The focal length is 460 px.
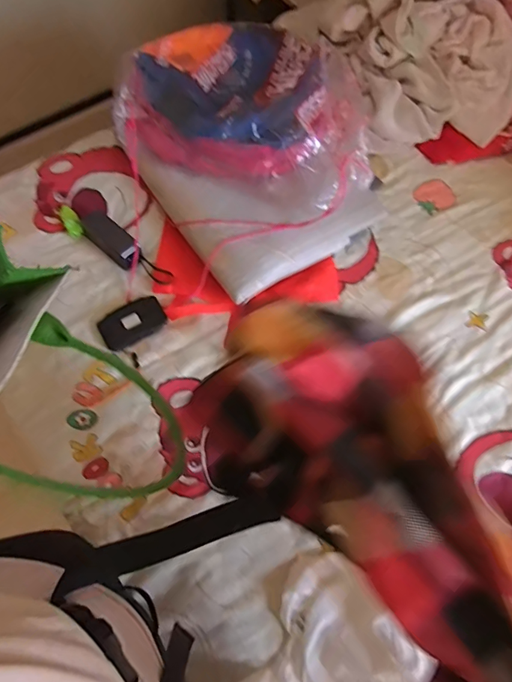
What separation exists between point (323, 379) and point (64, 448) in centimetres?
59.2

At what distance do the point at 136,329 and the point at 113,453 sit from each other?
0.232 metres

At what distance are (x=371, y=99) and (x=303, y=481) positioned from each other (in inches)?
36.03

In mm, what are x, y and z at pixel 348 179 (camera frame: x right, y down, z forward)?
(165, -289, 819)

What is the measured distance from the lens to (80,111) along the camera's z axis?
1.550 meters

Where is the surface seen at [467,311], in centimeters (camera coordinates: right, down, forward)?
(42.8, -5.9, 92.6)

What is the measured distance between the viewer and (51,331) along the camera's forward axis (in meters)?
0.437

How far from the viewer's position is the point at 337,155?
896 millimetres

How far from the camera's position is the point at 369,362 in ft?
1.321

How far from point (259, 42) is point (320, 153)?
0.933 ft

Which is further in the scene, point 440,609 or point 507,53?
point 507,53

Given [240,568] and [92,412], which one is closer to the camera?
[240,568]

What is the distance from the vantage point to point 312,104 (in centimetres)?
81.1

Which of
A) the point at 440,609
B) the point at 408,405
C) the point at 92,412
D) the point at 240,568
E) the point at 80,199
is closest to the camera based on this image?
the point at 440,609

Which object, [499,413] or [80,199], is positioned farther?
[80,199]

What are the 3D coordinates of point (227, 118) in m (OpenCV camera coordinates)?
(-0.050, -0.390, 0.799)

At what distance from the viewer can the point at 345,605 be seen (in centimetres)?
69.7

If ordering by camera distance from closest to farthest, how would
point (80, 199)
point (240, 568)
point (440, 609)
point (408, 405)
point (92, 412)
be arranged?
point (440, 609) → point (408, 405) → point (240, 568) → point (92, 412) → point (80, 199)

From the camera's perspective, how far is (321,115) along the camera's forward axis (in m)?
0.836

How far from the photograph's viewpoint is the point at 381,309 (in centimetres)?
92.1

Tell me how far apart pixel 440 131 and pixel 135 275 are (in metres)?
0.750

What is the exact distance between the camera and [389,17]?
100.0 cm

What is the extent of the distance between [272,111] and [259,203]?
6.57 inches
